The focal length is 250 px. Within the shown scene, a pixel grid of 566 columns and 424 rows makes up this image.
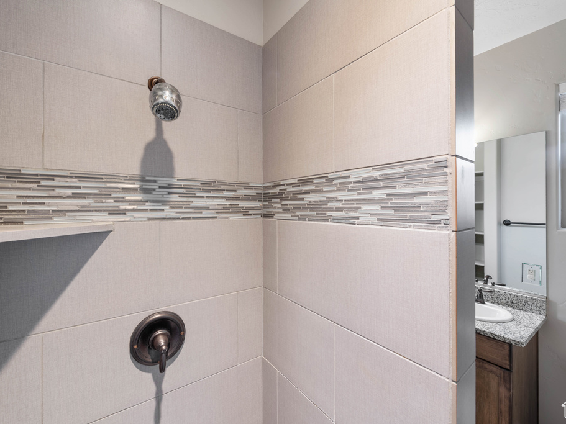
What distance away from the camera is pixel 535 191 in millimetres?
1679

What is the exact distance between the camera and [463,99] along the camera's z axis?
56 centimetres

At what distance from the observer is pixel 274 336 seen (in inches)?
41.0

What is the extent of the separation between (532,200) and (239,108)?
6.27 ft

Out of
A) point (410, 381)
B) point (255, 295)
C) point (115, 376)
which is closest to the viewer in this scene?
point (410, 381)

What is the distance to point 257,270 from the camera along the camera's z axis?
1084 millimetres

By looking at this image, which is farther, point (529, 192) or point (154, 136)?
point (529, 192)

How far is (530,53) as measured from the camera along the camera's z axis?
5.53 ft

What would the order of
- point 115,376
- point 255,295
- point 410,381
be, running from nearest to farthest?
point 410,381 → point 115,376 → point 255,295

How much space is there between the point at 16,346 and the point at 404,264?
102 centimetres

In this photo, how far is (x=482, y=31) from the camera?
166 centimetres

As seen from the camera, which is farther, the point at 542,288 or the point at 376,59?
the point at 542,288

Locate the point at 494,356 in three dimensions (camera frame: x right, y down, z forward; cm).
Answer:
(106, 73, 134)

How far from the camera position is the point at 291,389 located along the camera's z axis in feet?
3.13

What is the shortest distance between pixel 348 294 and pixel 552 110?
1905 millimetres

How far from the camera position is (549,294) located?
1.60 m

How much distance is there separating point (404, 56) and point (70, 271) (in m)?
1.05

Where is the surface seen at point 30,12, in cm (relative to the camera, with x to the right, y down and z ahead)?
(-69, -55, 66)

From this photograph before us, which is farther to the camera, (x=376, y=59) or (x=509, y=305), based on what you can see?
(x=509, y=305)

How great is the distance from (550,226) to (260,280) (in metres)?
1.81

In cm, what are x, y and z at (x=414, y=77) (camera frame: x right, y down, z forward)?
(30, -31, 60)

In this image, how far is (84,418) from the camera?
2.37ft

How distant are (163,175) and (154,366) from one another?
2.13ft
